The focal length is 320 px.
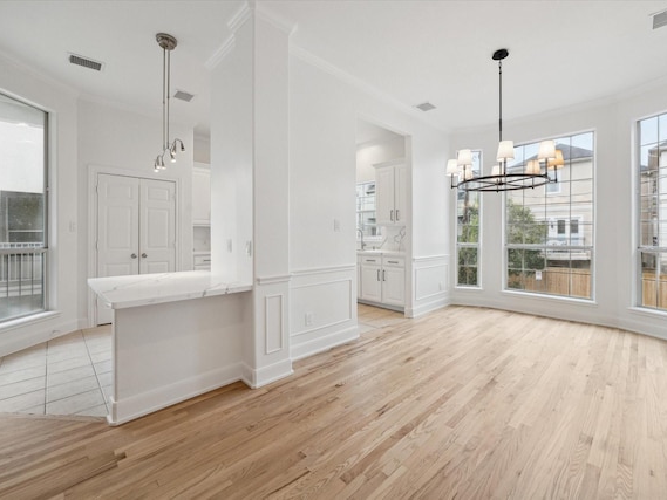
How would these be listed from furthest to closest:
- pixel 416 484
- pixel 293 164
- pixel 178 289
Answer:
pixel 293 164 > pixel 178 289 > pixel 416 484

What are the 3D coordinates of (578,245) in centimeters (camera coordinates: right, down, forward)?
(363, -7, 460)

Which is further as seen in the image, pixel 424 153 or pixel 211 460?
pixel 424 153

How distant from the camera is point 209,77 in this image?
3.84 m

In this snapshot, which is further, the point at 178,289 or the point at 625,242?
the point at 625,242

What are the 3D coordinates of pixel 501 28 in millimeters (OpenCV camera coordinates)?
(1546, -2037, 2892)

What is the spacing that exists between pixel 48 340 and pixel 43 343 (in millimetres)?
105

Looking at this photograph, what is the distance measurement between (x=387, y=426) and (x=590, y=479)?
1099 millimetres

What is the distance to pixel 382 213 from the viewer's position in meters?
5.56

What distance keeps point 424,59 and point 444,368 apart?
320cm

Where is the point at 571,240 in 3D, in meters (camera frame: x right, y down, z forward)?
(3.57, -0.14, 4.67)

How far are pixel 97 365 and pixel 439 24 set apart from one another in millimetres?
4561

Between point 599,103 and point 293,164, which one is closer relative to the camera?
point 293,164

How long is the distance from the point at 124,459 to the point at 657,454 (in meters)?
3.05

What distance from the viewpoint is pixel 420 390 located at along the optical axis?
2608 mm

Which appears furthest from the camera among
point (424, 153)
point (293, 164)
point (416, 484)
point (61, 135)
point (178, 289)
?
point (424, 153)

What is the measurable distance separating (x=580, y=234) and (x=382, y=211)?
299cm

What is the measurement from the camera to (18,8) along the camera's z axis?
8.98ft

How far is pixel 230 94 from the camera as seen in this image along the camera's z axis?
309 centimetres

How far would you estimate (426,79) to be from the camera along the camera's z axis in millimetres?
3850

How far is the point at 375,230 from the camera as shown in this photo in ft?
21.3

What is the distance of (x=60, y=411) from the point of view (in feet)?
7.94

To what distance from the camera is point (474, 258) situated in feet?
18.4
